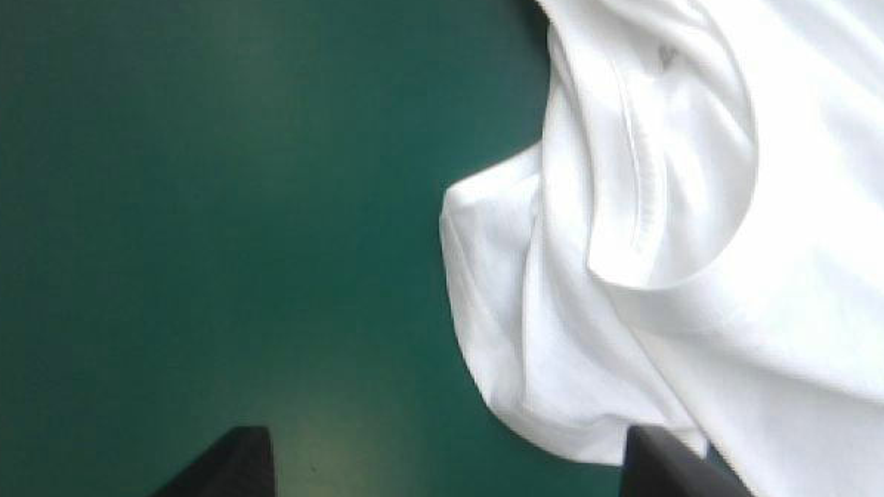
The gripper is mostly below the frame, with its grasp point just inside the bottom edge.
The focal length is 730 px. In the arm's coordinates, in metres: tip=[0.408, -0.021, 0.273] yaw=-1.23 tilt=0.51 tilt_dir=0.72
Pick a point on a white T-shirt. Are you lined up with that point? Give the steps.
White T-shirt: at (695, 262)
Where the gripper would land: (541, 404)
Offset right in the image ≈ 0.063 m
Offset up in the image ≈ 0.056 m
Image right, in the arm's axes = (cos(yaw), sin(yaw)) = (cos(-1.23), sin(-1.23)) = (0.334, -0.942)
Image up, in the arm's axes = (-sin(yaw), cos(yaw)) = (0.942, 0.334)
Move = offset right × image right + offset up × image up = 0.063 × (0.334, -0.942) + 0.056 × (0.942, 0.334) = (0.074, -0.041) m
Target = tip + move = (0.408, -0.021) + (0.074, -0.041) = (0.482, -0.062) m
Length of the move = √(0.074² + (-0.041)²) = 0.085 m
Lined up (within 0.02 m)? 0.085 ≥ 0.02, so no
